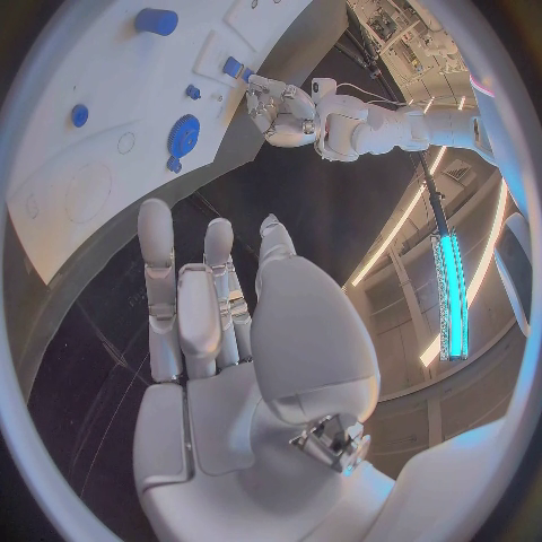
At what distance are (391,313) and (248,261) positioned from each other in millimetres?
2730

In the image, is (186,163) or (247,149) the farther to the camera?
(247,149)

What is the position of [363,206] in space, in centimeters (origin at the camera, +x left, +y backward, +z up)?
(-75.0, -99.4, 39.8)

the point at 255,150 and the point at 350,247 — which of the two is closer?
the point at 255,150

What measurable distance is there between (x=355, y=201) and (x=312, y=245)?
434 millimetres

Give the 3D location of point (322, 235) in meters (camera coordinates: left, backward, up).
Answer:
(-0.430, -1.096, 0.212)

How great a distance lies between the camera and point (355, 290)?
2303 millimetres

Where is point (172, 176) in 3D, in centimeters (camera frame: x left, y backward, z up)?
(17.8, -23.7, 14.3)

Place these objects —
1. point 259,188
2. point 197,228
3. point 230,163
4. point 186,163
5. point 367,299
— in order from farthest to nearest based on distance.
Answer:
point 367,299 → point 259,188 → point 197,228 → point 230,163 → point 186,163

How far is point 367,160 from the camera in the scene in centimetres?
83.9

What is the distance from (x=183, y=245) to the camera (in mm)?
717

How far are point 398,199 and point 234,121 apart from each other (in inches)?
55.00

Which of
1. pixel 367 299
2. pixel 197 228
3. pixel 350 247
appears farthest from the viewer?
pixel 367 299

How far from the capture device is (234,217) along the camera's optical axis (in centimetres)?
91.5

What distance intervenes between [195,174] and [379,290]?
3146 mm

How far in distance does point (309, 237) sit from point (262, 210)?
39.0 cm

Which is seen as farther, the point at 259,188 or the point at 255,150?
the point at 259,188

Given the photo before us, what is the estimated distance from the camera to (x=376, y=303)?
7.848 feet

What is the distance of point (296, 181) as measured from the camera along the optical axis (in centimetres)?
93.1

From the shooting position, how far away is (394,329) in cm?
204.5

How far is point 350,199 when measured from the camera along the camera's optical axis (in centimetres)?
97.6

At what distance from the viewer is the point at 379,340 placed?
2193mm

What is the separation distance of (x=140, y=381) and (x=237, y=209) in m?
0.918
